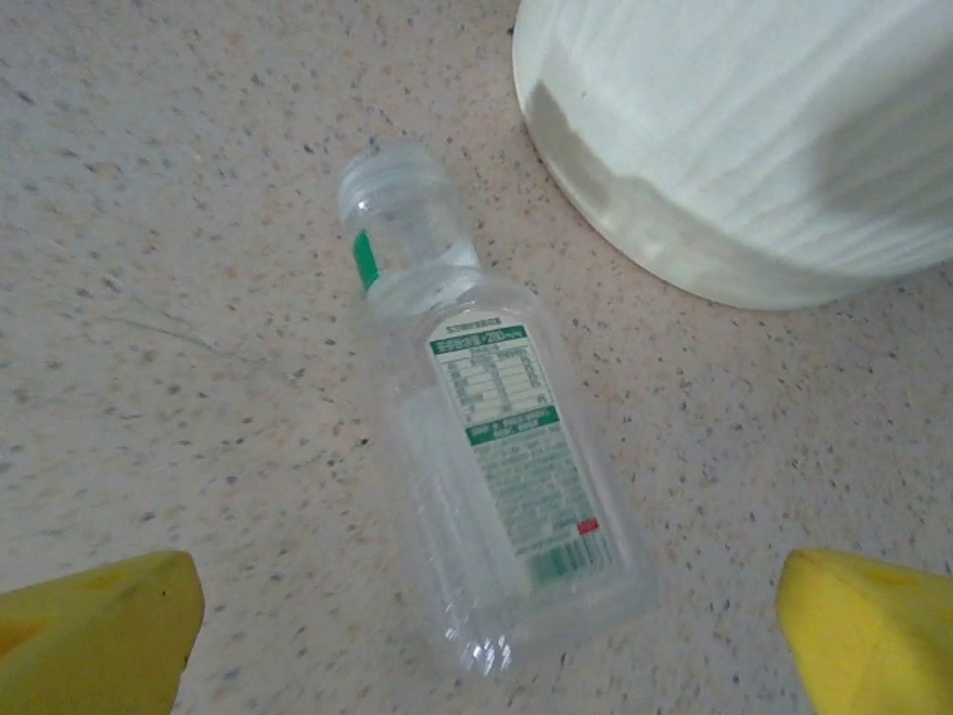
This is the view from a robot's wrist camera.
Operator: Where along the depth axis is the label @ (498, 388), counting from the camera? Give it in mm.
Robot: From where the picture was taken, the label @ (498, 388) is about 158 millimeters away.
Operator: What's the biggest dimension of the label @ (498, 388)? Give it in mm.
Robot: The overall length of the label @ (498, 388) works out to 74 millimeters.
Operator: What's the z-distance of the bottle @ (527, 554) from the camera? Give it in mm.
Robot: Seen from the camera, the bottle @ (527, 554) lies at a depth of 142 millimeters.
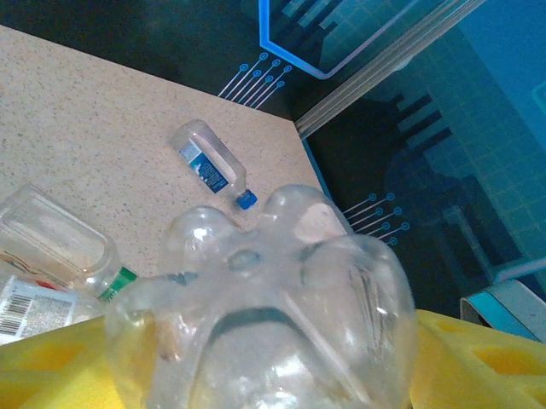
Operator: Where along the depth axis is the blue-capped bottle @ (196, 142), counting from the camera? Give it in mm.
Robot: From where the picture was taken, the blue-capped bottle @ (196, 142) is about 497 millimeters away.
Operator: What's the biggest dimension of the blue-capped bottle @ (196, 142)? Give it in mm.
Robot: The overall length of the blue-capped bottle @ (196, 142) works out to 164 millimeters.
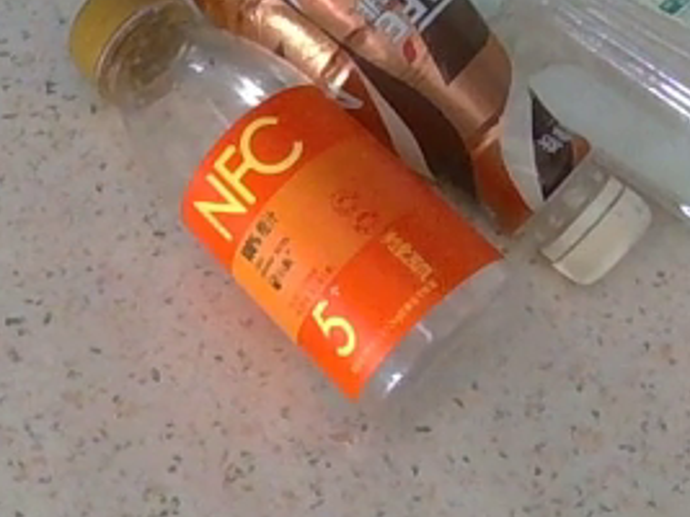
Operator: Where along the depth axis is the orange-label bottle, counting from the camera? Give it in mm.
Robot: From where the picture was taken, the orange-label bottle is about 264 millimeters away.
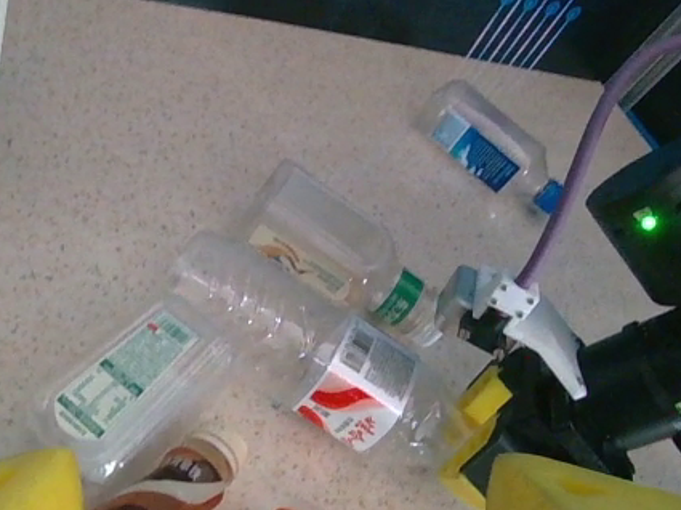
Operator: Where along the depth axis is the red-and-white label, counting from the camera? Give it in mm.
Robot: From where the picture was taken, the red-and-white label is about 356 millimeters away.
